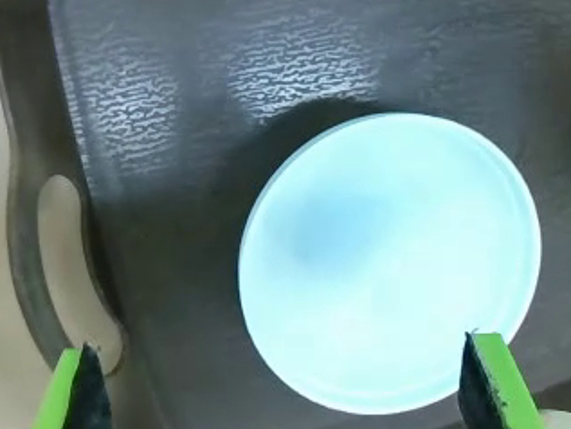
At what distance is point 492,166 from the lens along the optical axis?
0.22 metres

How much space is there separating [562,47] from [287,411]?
0.695 ft

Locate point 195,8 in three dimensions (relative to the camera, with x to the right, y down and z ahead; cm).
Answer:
(-3.6, -8.0, 24.6)

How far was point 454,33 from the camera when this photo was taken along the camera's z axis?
10.42 inches

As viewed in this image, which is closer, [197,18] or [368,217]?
[368,217]

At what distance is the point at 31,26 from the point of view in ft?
0.75

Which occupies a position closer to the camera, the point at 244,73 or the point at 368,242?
the point at 368,242

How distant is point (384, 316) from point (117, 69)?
0.454 feet

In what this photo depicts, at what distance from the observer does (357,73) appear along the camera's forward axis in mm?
262

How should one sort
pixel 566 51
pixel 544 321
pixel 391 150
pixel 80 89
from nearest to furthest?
pixel 391 150 < pixel 80 89 < pixel 566 51 < pixel 544 321

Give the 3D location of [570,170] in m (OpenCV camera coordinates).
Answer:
(0.135, -0.020, 0.290)

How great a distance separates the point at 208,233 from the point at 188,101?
0.179 feet

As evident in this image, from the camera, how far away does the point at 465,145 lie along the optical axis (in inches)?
8.58

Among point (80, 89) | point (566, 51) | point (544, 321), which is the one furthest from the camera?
point (544, 321)

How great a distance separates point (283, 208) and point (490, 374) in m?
0.11

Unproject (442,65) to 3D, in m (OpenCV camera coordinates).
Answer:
(0.066, -0.063, 0.267)

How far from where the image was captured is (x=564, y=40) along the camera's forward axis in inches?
10.77

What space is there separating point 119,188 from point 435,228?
125 mm

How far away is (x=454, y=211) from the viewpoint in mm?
224

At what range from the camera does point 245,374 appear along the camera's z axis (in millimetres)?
288

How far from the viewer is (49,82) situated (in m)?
0.24

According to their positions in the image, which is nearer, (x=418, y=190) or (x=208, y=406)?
(x=418, y=190)
